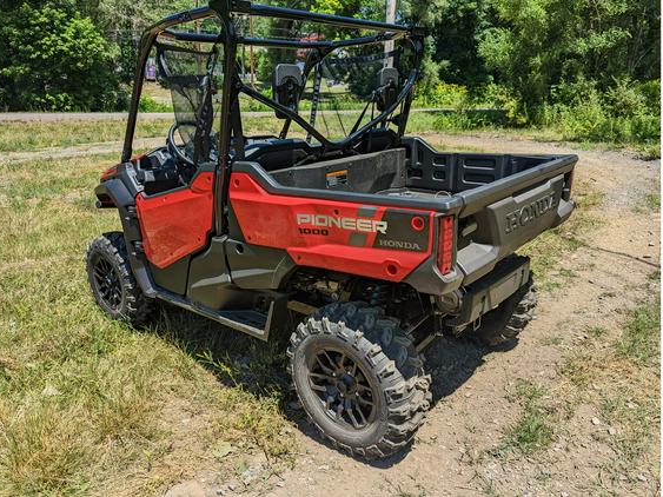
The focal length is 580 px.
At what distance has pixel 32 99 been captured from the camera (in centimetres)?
2608

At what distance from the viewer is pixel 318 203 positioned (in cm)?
281

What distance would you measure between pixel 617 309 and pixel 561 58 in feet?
45.0

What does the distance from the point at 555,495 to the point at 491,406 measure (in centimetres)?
74

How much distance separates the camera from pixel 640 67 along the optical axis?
53.7ft

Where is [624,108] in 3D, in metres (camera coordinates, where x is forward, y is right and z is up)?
(15.23, 7.58, 3.61)

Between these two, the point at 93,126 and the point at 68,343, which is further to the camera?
the point at 93,126

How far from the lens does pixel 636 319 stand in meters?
4.45

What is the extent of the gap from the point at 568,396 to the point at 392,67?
2.45 meters

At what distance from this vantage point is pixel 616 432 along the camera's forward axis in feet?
10.5

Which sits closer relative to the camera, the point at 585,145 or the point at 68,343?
the point at 68,343

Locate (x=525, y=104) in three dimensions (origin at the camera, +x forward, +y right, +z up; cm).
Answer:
(1709, 567, 422)

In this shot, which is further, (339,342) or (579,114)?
(579,114)

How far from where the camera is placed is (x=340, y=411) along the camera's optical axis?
309cm

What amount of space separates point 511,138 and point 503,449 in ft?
42.4

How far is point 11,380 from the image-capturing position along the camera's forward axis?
11.9ft

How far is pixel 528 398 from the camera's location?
3.54 metres

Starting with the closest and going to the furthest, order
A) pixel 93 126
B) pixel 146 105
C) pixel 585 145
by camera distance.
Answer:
pixel 585 145 < pixel 93 126 < pixel 146 105

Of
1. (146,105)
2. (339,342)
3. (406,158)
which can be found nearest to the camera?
(339,342)

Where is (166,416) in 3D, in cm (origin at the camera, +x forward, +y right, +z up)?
(337, -98, -99)

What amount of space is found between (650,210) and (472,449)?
219 inches

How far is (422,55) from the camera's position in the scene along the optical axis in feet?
13.5

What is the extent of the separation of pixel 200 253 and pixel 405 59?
199 cm
